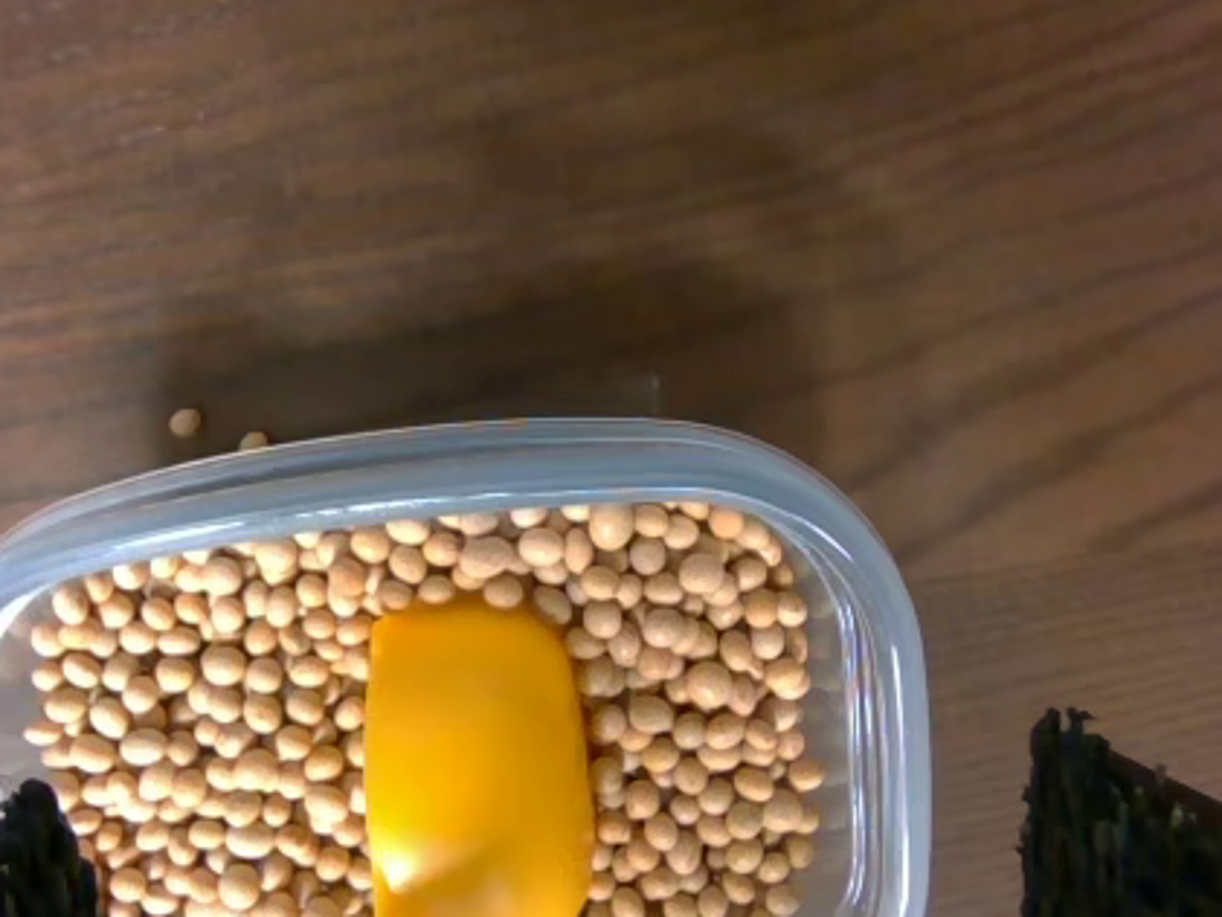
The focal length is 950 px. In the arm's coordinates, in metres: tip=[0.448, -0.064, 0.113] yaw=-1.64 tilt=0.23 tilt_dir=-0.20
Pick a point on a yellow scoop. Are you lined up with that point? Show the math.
Yellow scoop: pixel (480, 802)
Spot straight below the gripper: (510, 638)
Error right in the picture ≈ -0.005 m
Error up in the picture ≈ -0.025 m
Picture right, in the arm's axes = (cos(yaw), sin(yaw)) = (cos(-1.64), sin(-1.64)) = (-0.069, -0.998)
Picture up, in the arm's axes = (-sin(yaw), cos(yaw)) = (0.998, -0.069)
Move = error right × picture right + error up × picture up = -0.005 × (-0.069, -0.998) + (-0.025) × (0.998, -0.069) = (-0.025, 0.007) m
New position = tip + move = (0.448, -0.064) + (-0.025, 0.007) = (0.423, -0.057) m
Distance to move = √((-0.025)² + 0.007²) = 0.026 m
Lined up (within 0.02 m)? 0.026 ≥ 0.02, so no
